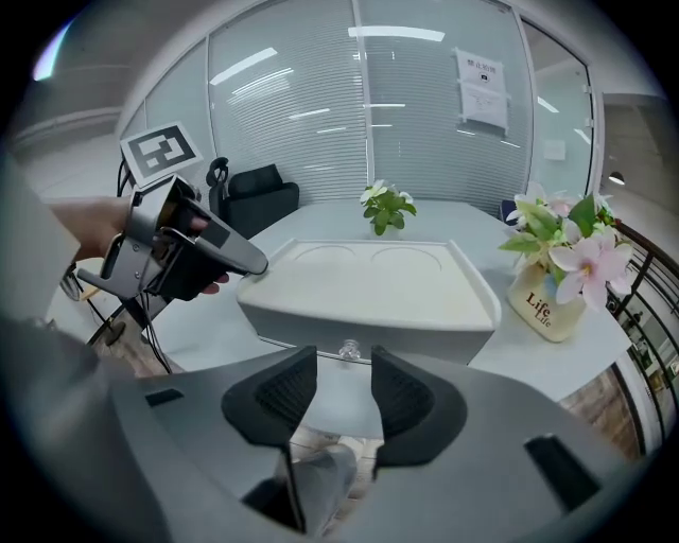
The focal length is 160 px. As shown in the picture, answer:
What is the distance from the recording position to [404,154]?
0.76m

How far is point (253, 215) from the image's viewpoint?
874 mm

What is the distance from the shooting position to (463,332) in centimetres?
10.1

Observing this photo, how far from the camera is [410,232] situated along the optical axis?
43.4 centimetres

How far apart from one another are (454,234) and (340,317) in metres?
0.45

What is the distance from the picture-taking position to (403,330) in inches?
4.51

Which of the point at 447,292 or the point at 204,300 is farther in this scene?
the point at 204,300

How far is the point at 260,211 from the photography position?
34.25 inches

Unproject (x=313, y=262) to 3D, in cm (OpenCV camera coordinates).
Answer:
(-3.9, -0.9, 19.8)

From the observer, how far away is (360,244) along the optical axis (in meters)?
0.23

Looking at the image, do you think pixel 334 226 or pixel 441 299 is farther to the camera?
pixel 334 226

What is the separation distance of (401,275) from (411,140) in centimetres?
96.0

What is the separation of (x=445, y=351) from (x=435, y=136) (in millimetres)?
1073

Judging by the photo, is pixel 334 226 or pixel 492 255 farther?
pixel 334 226

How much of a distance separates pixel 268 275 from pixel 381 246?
150 mm

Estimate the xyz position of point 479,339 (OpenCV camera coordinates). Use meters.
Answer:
(0.109, 0.057, 0.101)

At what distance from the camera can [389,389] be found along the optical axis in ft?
0.26

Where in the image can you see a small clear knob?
[349,350]
